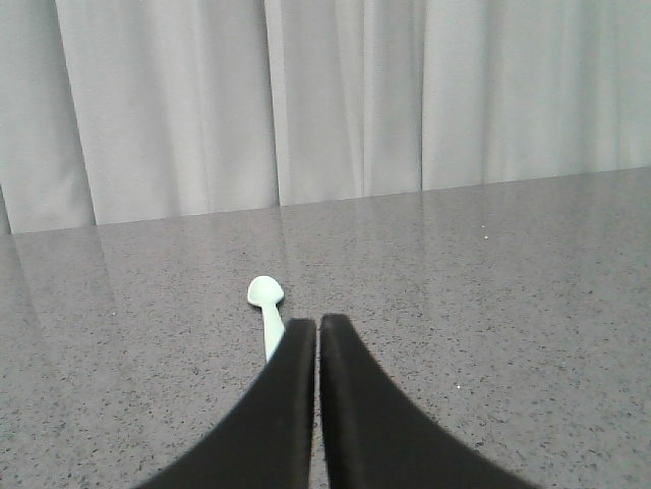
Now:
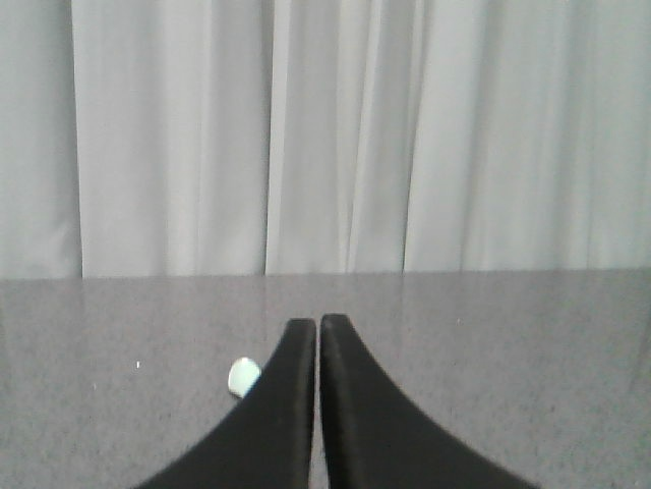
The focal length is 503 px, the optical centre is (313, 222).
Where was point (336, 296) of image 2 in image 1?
[354, 218]
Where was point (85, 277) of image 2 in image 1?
[99, 224]
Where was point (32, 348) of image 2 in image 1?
[49, 287]
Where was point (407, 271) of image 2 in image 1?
[426, 190]
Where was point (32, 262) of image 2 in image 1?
[43, 213]
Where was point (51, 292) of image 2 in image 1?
[66, 240]
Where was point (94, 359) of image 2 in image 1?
[111, 290]
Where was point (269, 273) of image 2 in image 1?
[283, 204]
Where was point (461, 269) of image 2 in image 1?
[483, 181]
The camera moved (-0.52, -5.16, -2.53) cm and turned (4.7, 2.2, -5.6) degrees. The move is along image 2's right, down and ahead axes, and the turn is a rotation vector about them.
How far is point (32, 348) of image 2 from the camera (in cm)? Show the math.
Match in image 1: (49, 287)
Lens distortion: small
Corrected for the turn = (49, 287) rotated by (-4.7, -2.2, 5.6) degrees = (13, 303)
Disparity in y = 303 − 348 = -45 px
Pixels from centre = 303 − 222 = 81 px
Depth = (focal length × move down − pixels from centre × move ahead) / disparity = (503 × (-5.16) − 81 × (-2.53)) / (-45) = (-2595.48 − (-204.93)) / (-45) = -2390.55 / (-45) = 53.1 cm
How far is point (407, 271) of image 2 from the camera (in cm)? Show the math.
Match in image 1: (426, 190)
Lens distortion: small
Corrected for the turn = (426, 190) rotated by (-4.7, -2.2, 5.6) degrees = (406, 241)
Disparity in y = 241 − 271 = -30 px
Pixels from centre = 241 − 222 = 19 px
Depth = (focal length × move down − pixels from centre × move ahead) / disparity = (503 × (-5.16) − 19 × (-2.53)) / (-30) = (-2595.48 − (-48.07)) / (-30) = -2547.41 / (-30) = 84.9 cm
